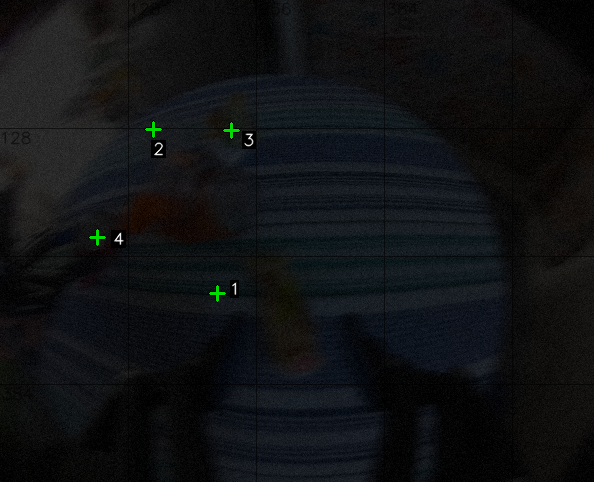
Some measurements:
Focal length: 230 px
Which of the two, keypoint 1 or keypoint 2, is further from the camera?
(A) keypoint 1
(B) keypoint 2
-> B
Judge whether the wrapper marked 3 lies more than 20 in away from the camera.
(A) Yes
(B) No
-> B
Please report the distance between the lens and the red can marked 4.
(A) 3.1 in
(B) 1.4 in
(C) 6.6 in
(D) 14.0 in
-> C
